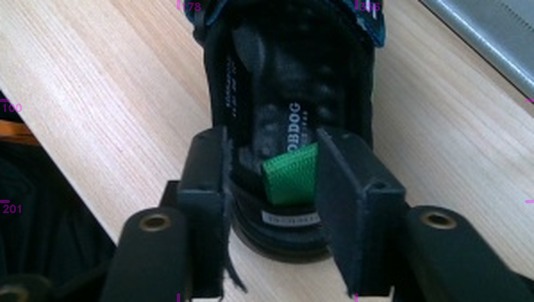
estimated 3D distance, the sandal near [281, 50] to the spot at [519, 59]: 12.1 centimetres
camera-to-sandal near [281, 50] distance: 19.0 centimetres
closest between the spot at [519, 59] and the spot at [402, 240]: the spot at [402, 240]
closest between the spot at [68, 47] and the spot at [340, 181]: the spot at [340, 181]
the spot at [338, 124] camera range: 17.9 centimetres
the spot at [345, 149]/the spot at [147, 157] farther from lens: the spot at [147, 157]
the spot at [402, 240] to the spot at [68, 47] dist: 21.6 centimetres
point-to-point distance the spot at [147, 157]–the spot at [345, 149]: 14.6 centimetres
